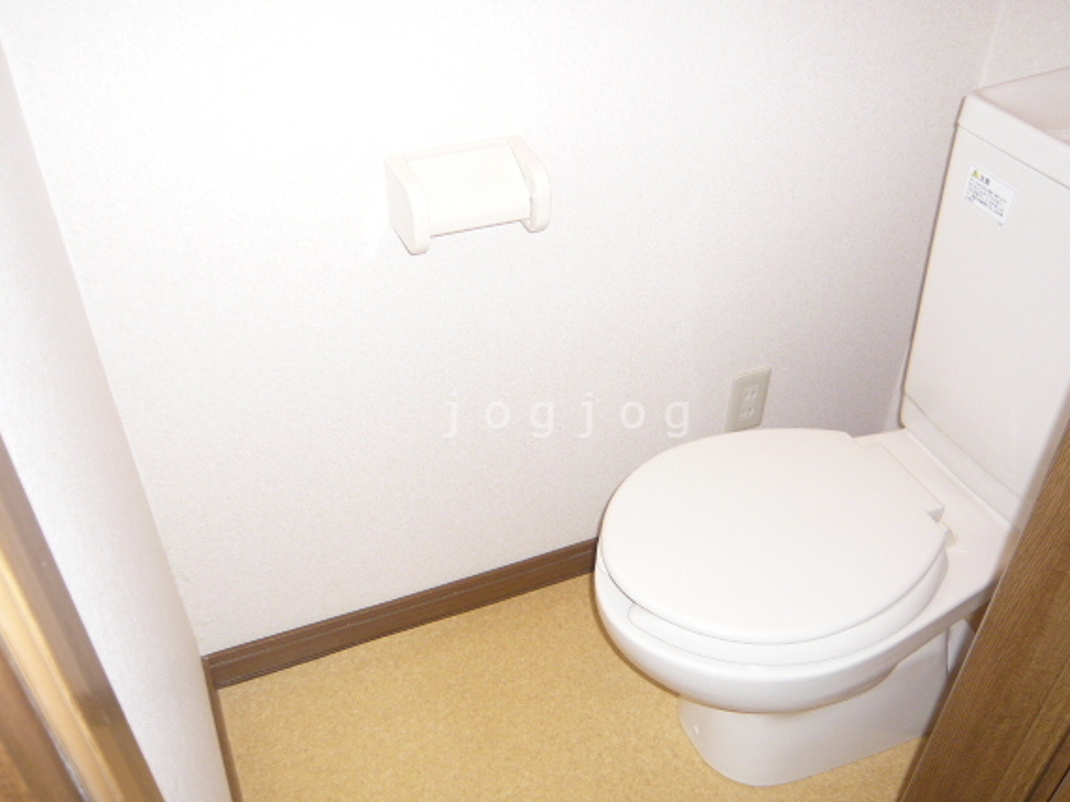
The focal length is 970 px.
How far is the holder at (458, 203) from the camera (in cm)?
107.5
